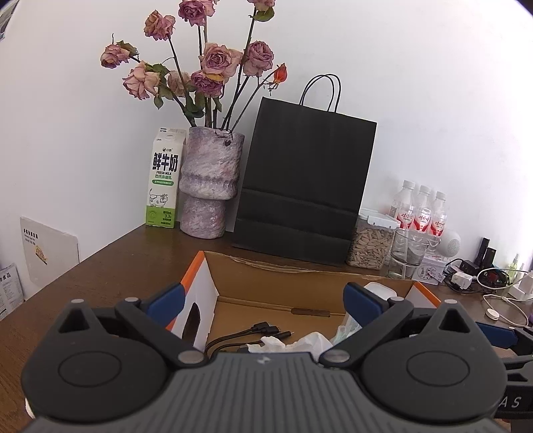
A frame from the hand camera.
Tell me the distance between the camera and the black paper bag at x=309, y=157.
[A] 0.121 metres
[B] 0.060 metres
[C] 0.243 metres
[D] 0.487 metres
[D]
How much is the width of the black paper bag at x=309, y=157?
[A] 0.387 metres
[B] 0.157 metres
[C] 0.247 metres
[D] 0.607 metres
[C]
